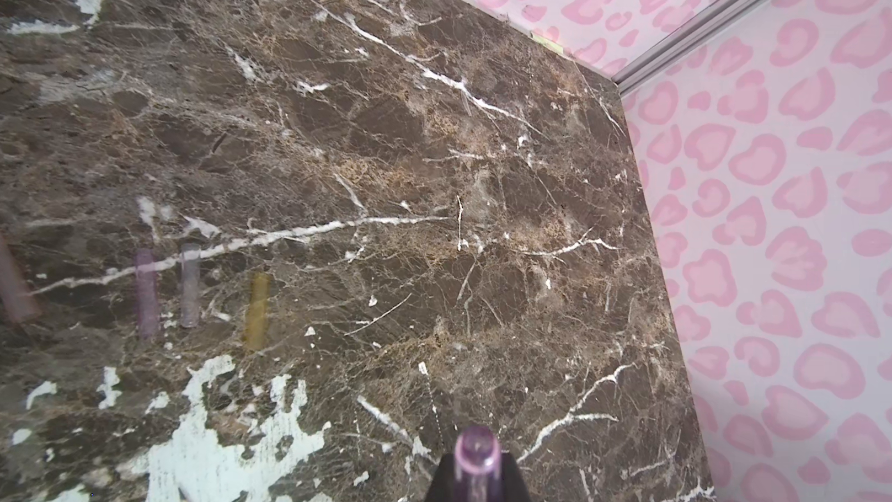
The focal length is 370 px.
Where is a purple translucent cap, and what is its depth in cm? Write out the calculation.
Pixel: (479, 454)
Edges: (454, 450), (500, 450)
Apparent size = 500 − 454 = 46 px
Actual size ≈ 1.1 cm
Depth = focal length × actual size / apparent size = 370 × 1.1 / 46 = 8.8 cm
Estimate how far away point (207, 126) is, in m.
0.258
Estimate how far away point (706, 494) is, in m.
0.544
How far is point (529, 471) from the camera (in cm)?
35.6
